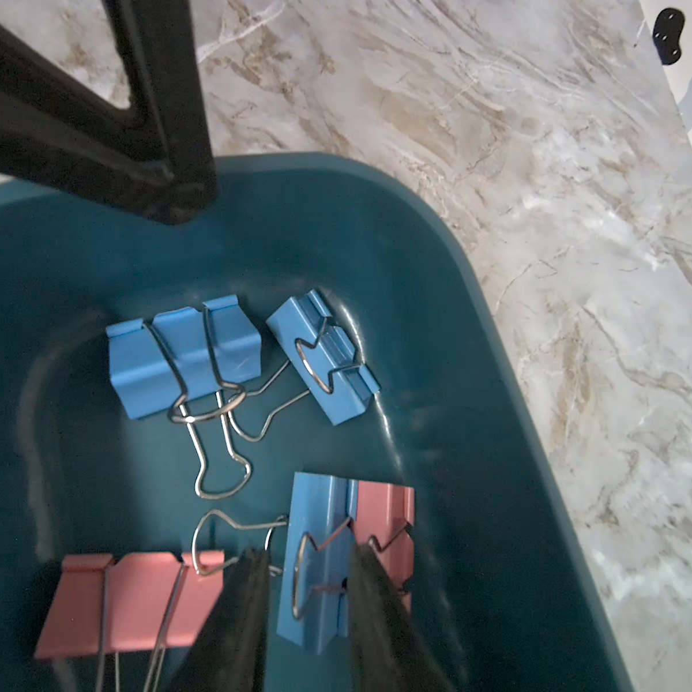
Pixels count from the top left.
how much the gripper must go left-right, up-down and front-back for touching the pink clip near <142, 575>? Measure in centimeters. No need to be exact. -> The arm brings its fingertips to the pink clip near <142, 575> by translating the gripper 5cm left, 3cm down and 2cm forward.
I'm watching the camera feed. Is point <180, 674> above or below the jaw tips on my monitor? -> Point <180, 674> appears below the jaw tips in the image.
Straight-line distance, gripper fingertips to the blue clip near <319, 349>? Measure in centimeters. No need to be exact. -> The gap between the jaw tips and the blue clip near <319, 349> is about 8cm.
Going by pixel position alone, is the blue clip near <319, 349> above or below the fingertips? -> In the 2D image, the blue clip near <319, 349> is above the fingertips.
